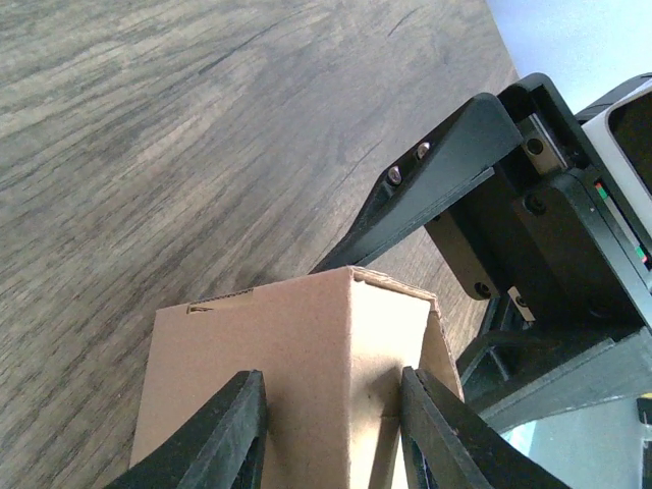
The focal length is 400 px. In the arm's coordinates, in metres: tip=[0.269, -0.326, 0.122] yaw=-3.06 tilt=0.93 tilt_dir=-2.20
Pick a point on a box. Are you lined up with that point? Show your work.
Box: at (331, 336)
Going straight down, the gripper lands at: (332, 393)
Gap right in the picture ≈ -0.009 m
Gap up in the picture ≈ 0.014 m
Picture right, in the arm's axes = (cos(yaw), sin(yaw)) = (cos(-3.06), sin(-3.06)) = (-0.997, -0.082)
Picture up, in the arm's axes = (-sin(yaw), cos(yaw)) = (0.082, -0.997)
Move = gap right * picture right + gap up * picture up = -0.009 * (-0.997, -0.082) + 0.014 * (0.082, -0.997) = (0.010, -0.013) m
Target = tip + move = (0.269, -0.326) + (0.010, -0.013) = (0.279, -0.339) m
Length of the move = sqrt(0.010^2 + (-0.013)^2) = 0.016 m
Lined up (within 0.02 m)? 0.016 < 0.02, so yes
